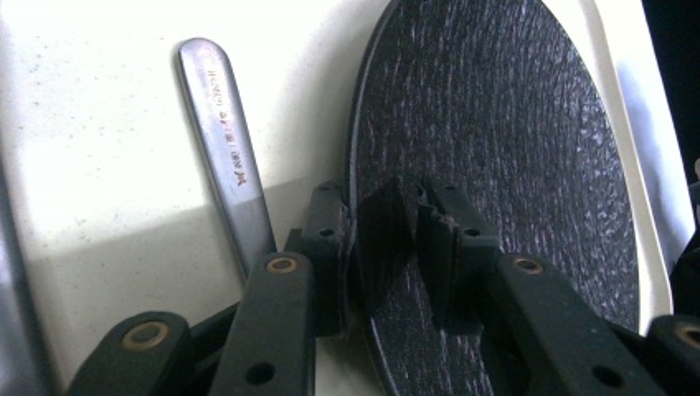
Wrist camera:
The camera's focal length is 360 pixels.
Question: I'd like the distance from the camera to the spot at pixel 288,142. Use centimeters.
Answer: 10.4 cm

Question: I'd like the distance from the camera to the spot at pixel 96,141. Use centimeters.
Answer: 7.5 cm

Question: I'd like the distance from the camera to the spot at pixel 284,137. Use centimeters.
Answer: 10.4 cm

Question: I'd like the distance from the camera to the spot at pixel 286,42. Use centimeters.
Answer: 10.8 cm

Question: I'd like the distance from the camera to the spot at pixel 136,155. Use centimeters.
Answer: 8.0 cm

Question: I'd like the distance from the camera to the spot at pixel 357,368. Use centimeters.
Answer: 9.5 cm

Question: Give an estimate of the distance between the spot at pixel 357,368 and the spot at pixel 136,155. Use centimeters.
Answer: 7.6 cm

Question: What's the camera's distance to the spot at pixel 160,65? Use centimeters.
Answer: 8.5 cm

